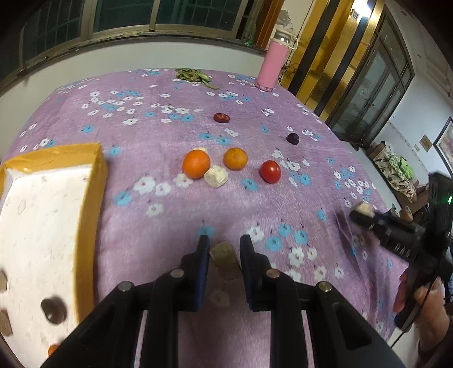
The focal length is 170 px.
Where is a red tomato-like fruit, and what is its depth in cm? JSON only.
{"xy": [270, 171], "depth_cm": 22.5}
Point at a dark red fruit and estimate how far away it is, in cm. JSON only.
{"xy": [221, 117], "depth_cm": 29.5}
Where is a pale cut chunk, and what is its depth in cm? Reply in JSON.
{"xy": [216, 175], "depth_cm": 19.6}
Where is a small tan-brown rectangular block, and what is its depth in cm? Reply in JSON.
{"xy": [226, 262], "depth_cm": 11.0}
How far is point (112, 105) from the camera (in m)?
0.273
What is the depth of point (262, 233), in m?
0.190
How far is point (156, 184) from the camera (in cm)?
19.2
